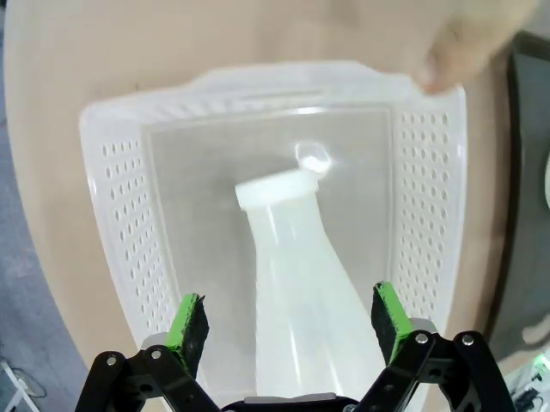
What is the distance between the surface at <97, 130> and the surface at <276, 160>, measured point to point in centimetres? My estimate is 12.4 centimeters.
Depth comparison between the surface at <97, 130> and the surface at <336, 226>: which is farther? It would be the surface at <336, 226>.
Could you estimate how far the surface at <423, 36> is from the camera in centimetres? Somewhere near 20.8 centimeters.
